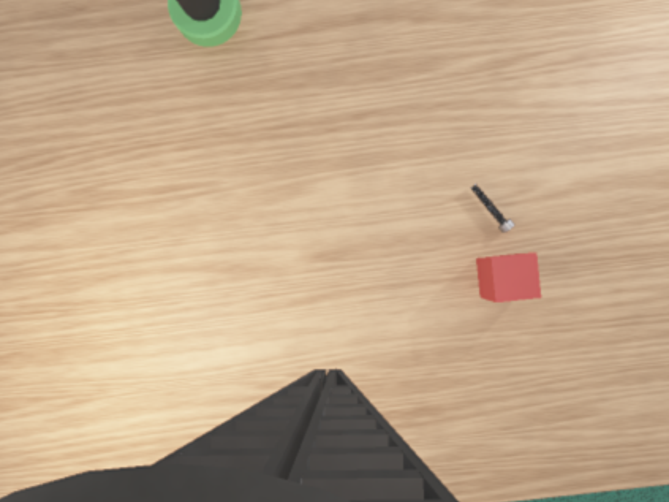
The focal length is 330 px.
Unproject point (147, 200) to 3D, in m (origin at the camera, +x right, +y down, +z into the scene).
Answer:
(-0.250, -0.067, 0.475)

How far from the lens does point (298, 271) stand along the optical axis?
1.490 ft

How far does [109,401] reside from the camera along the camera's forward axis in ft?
1.545

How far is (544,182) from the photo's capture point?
1.408 ft

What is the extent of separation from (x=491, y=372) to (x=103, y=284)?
1.764 feet

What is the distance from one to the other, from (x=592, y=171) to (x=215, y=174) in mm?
503

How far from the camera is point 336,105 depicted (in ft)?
1.500

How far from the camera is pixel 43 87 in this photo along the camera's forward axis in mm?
493

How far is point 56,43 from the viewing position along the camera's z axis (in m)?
0.493

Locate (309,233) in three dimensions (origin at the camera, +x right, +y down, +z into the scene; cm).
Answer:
(-3.2, -2.2, 45.5)

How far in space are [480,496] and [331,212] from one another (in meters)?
0.432

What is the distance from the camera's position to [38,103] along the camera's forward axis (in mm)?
493

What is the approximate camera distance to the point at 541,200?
42.9cm
